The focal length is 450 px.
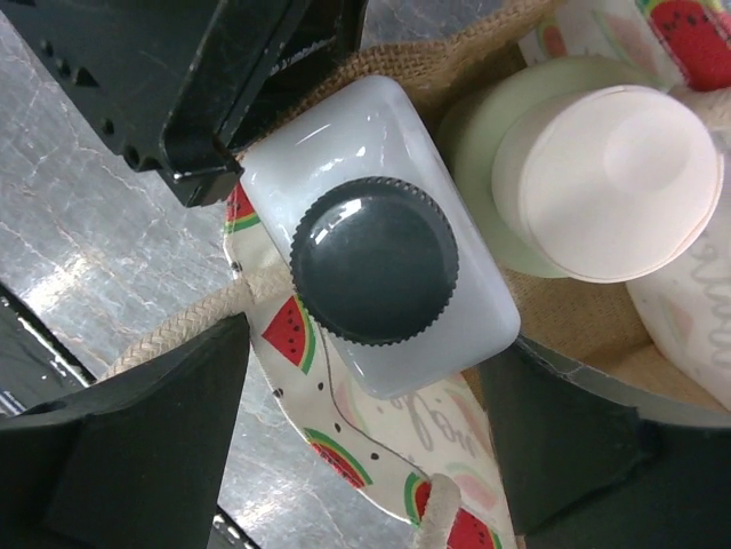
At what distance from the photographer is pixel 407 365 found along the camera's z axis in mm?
103

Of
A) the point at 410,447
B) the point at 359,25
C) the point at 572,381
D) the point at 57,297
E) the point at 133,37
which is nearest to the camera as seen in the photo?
the point at 133,37

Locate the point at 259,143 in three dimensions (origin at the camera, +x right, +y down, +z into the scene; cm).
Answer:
(-2.6, -3.2, 10.8)

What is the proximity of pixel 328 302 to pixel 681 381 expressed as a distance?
0.738 ft

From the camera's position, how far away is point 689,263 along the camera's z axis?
0.189 meters

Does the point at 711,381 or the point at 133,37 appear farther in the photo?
the point at 711,381

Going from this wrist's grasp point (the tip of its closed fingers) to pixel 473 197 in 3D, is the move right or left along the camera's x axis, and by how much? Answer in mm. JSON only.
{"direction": "right", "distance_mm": 35}

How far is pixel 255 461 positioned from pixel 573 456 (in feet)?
1.002

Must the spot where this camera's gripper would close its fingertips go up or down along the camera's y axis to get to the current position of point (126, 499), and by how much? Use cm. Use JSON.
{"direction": "down", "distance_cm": 2.0}

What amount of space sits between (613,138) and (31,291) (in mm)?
356

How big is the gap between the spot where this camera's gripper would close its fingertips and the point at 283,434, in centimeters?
21.3

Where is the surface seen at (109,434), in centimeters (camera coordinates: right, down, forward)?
(-3.9, 2.4, 6.7)

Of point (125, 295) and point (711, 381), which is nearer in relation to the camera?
point (711, 381)

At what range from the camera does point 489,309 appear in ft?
0.327

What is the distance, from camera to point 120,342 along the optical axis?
1.028ft

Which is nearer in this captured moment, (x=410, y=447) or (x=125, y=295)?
(x=410, y=447)

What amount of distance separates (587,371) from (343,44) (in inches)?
4.28

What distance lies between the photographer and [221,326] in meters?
0.128

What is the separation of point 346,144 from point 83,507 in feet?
0.265

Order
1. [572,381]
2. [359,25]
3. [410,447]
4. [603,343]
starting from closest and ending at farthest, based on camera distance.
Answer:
1. [572,381]
2. [359,25]
3. [410,447]
4. [603,343]

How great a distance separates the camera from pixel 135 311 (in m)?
0.305

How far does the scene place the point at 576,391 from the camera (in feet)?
0.273

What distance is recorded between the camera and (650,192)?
0.342 ft

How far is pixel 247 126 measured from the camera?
0.112m

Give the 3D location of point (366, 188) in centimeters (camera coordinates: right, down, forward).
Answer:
(0.0, -1.7, 8.9)

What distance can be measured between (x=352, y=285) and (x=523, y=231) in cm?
4.9

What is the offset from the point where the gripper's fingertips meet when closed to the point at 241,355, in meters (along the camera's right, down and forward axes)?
(-0.037, 0.008, -0.011)
